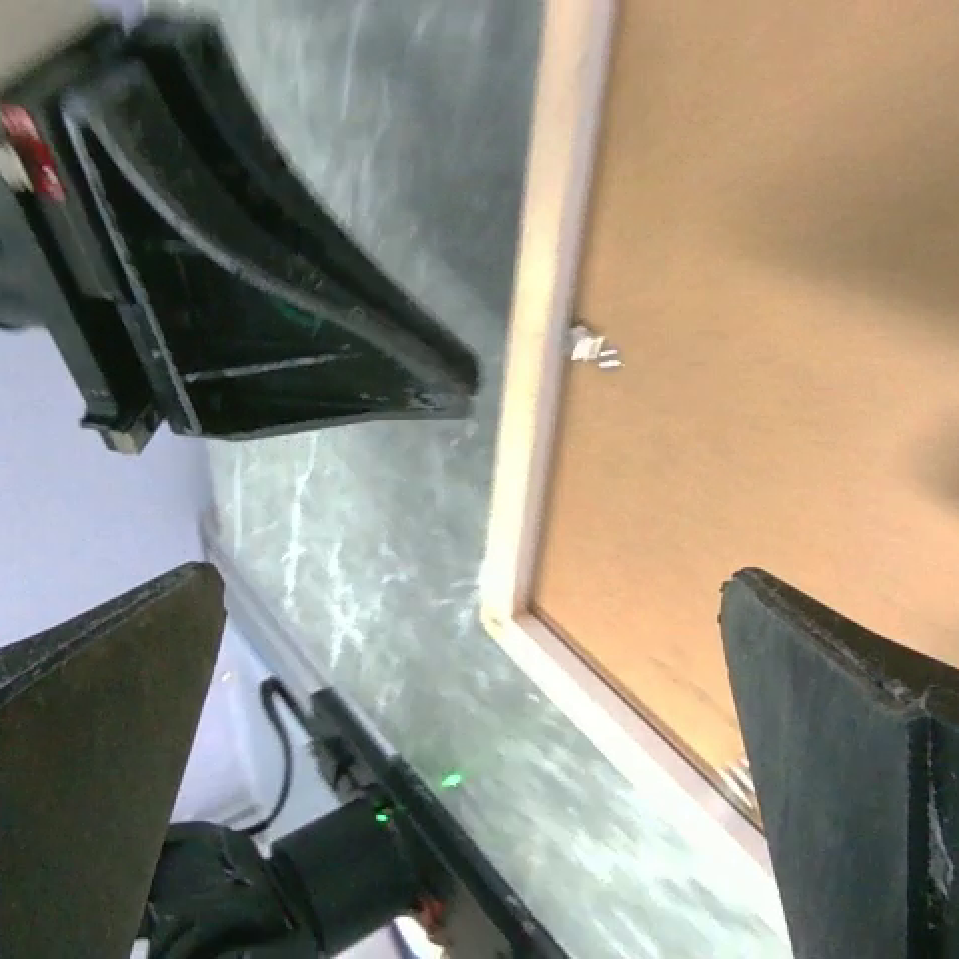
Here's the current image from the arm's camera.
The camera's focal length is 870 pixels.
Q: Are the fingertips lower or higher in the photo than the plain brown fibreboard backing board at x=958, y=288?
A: lower
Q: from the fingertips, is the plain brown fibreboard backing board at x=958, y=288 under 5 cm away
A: no
